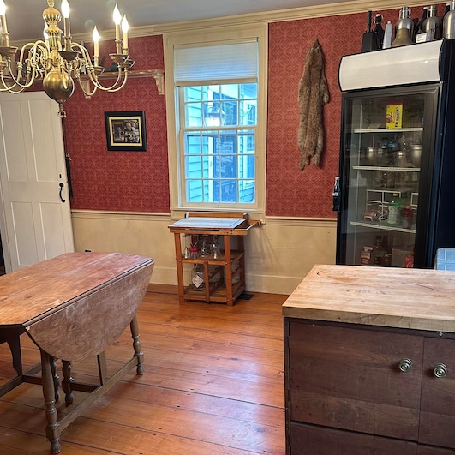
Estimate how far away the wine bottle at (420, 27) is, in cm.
316.6
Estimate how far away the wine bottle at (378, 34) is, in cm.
333.2
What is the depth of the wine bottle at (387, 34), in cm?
324.0
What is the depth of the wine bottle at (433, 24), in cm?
313.3
